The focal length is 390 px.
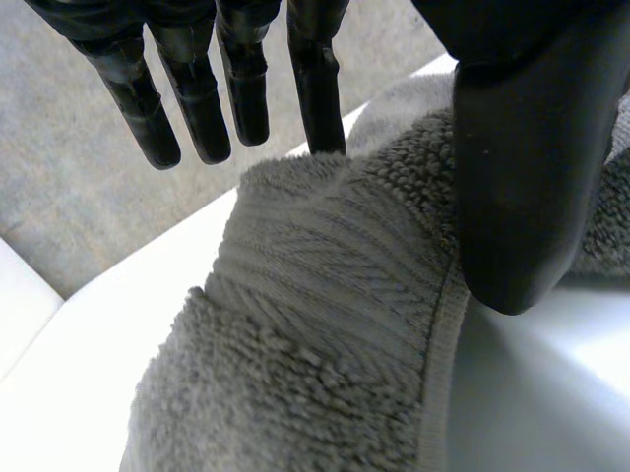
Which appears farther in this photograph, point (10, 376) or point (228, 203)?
point (228, 203)

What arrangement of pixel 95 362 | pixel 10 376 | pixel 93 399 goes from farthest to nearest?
pixel 10 376 → pixel 95 362 → pixel 93 399

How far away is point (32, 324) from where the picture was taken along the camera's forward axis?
539mm

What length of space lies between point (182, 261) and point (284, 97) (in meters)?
0.347

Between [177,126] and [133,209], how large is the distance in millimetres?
158

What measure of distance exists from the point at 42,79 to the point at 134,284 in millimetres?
344

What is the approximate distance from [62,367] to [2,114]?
413 millimetres

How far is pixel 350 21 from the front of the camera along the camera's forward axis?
652mm

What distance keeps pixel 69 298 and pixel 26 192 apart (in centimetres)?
18.0

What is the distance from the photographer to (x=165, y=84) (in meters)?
0.604

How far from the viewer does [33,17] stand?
53.9 centimetres

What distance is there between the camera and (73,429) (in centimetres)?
26.5

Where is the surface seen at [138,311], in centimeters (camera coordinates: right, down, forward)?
(-18.5, 7.5, 40.0)

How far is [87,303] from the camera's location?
0.542 meters

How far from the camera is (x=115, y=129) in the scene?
60.3cm

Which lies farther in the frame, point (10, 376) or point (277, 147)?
point (277, 147)

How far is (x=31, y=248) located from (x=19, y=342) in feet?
0.596

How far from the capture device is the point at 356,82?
2.244 feet

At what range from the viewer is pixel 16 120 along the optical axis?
0.565 m

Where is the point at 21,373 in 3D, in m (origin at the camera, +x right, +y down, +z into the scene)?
(-0.333, 0.152, 0.432)

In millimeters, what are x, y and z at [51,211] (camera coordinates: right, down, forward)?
(-421, -44, 611)

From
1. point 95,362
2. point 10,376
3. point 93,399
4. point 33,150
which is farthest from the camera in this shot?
point 33,150

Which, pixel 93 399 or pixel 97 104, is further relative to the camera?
pixel 97 104
